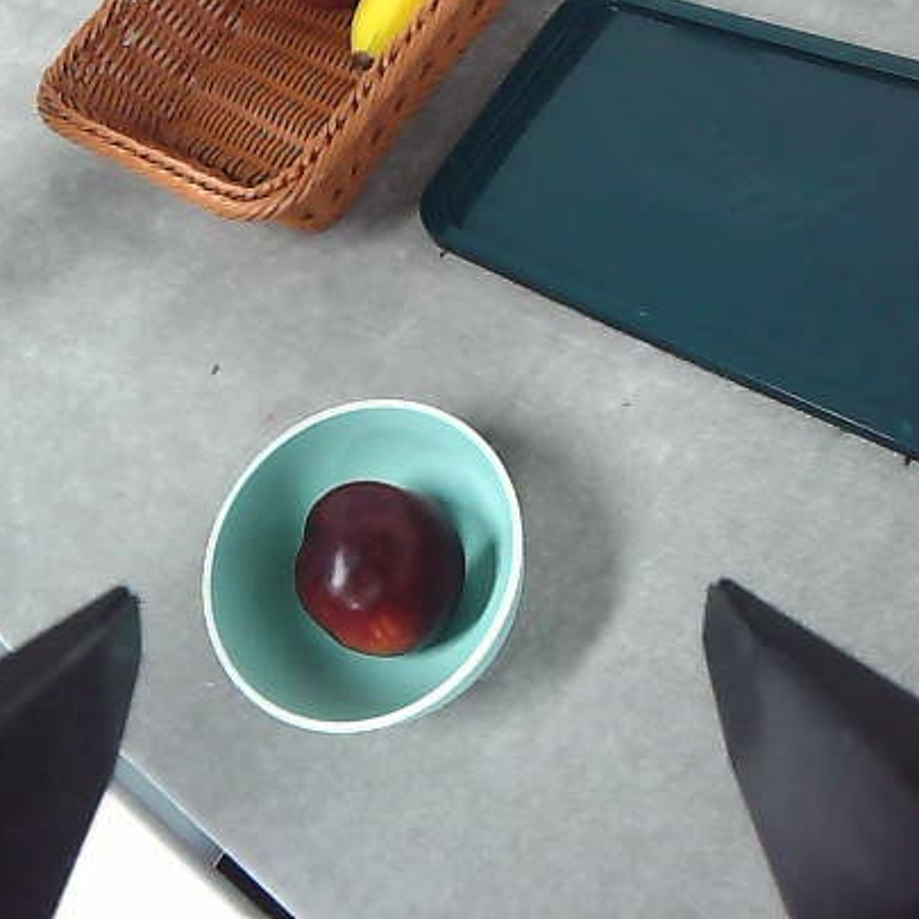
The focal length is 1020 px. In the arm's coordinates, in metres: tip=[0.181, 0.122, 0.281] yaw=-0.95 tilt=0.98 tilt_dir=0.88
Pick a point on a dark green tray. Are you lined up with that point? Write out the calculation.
Dark green tray: pixel (874, 237)
Where the gripper would land if lowered straight down: (701, 869)
Gap right in the image ≈ 0.098 m
Gap up in the image ≈ 0.218 m
Image right, in the arm's axes = (cos(yaw), sin(yaw)) = (cos(-0.95), sin(-0.95)) = (0.582, -0.813)
Image up, in the arm's axes = (-sin(yaw), cos(yaw)) = (0.813, 0.582)
Move = gap right × image right + gap up × image up = 0.098 × (0.582, -0.813) + 0.218 × (0.813, 0.582) = (0.234, 0.047) m
Goal = tip + move = (0.181, 0.122) + (0.234, 0.047) = (0.415, 0.169) m
Length of the move = √(0.234² + 0.047²) = 0.239 m
Lined up (within 0.02 m)? 0.239 ≥ 0.02, so no
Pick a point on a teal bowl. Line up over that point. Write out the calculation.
Teal bowl: pixel (309, 681)
Where the gripper would land if lowered straight down: (701, 869)
Gap right in the image ≈ -0.124 m
Gap up in the image ≈ 0.059 m
Image right, in the arm's axes = (cos(yaw), sin(yaw)) = (cos(-0.95), sin(-0.95)) = (0.582, -0.813)
Image up, in the arm's axes = (-sin(yaw), cos(yaw)) = (0.813, 0.582)
Move = gap right × image right + gap up × image up = -0.124 × (0.582, -0.813) + 0.059 × (0.813, 0.582) = (-0.024, 0.135) m
Goal = tip + move = (0.181, 0.122) + (-0.024, 0.135) = (0.157, 0.257) m
Length of the move = √((-0.024)² + 0.135²) = 0.137 m
Lined up before moving (within 0.02 m)? 0.137 ≥ 0.02, so no
